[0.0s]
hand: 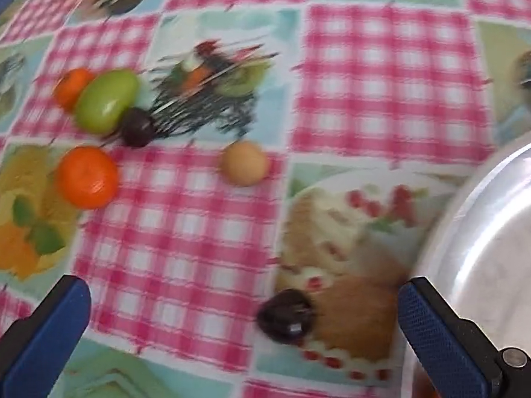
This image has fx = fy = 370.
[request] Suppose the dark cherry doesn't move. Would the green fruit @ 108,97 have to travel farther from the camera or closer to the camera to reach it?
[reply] closer
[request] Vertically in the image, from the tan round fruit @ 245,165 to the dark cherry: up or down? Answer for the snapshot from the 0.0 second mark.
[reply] down
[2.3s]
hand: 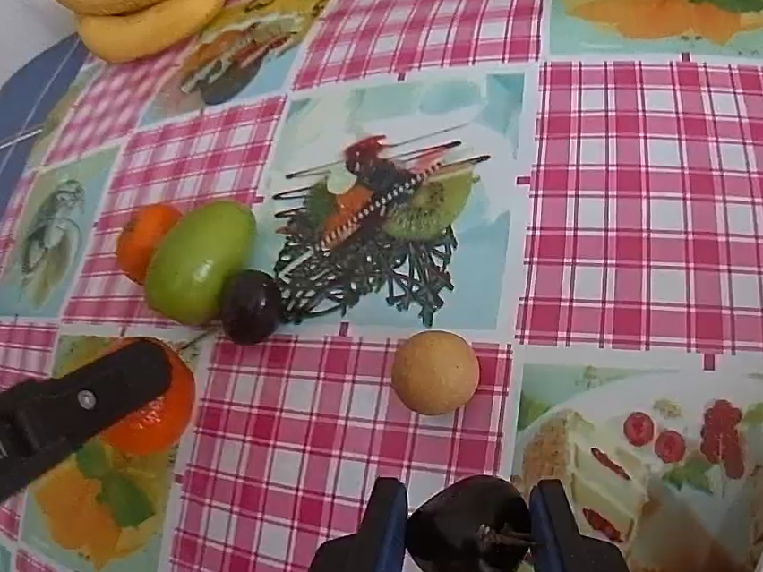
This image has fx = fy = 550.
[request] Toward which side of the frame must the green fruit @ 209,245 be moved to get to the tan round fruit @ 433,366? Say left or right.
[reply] right
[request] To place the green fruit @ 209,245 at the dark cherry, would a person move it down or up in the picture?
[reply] down
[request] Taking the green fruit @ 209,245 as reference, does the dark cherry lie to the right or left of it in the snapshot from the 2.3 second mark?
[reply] right
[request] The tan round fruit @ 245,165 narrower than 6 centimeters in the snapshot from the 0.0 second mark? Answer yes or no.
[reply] yes
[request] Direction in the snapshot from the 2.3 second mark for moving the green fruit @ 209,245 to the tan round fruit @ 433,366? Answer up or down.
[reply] down
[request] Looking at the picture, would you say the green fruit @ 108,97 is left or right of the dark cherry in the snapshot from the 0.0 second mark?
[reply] left
